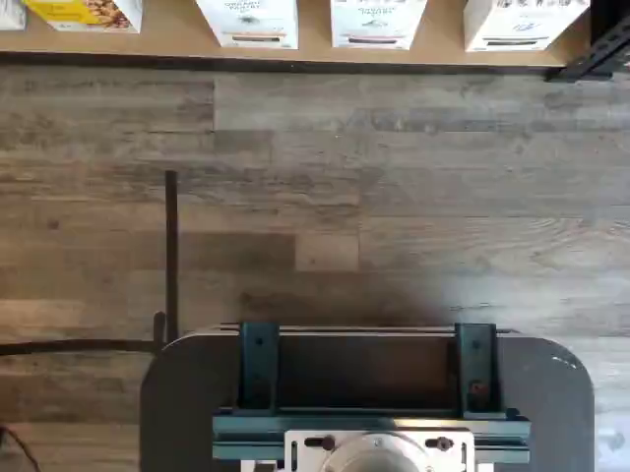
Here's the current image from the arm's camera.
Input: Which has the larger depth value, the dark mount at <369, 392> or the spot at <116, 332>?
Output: The spot at <116, 332>.
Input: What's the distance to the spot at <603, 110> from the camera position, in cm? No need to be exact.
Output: Roughly 99 centimeters.
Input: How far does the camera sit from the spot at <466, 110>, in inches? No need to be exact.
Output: Roughly 39 inches.
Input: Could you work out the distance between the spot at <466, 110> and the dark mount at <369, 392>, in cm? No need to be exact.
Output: Roughly 55 centimeters.
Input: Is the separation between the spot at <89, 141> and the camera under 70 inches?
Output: Yes.
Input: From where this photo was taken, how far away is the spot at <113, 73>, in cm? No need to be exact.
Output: Roughly 101 centimeters.
